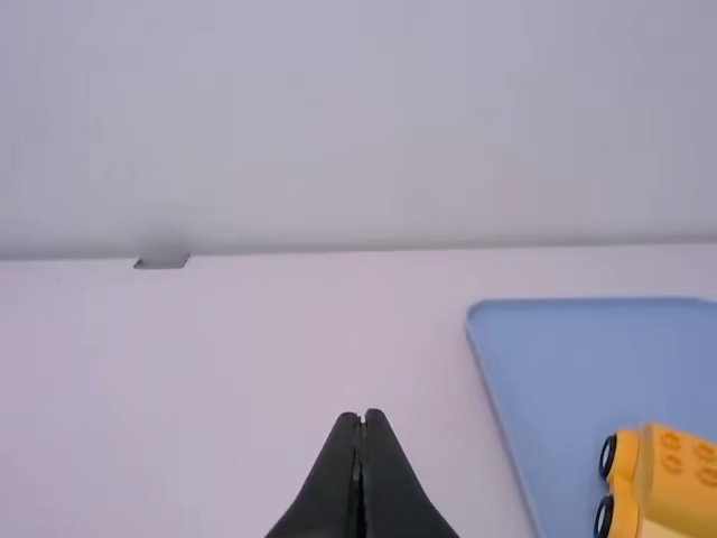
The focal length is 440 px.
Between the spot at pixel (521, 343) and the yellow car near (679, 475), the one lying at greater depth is the spot at pixel (521, 343).
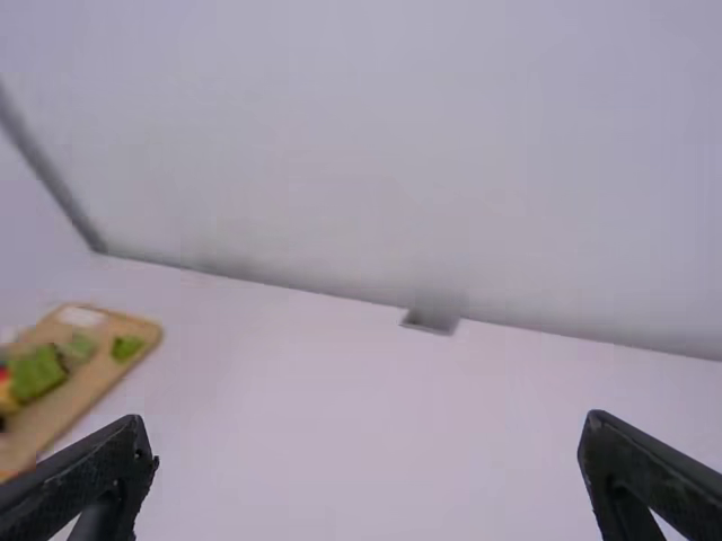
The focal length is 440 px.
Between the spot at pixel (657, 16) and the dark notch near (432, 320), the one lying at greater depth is the dark notch near (432, 320).
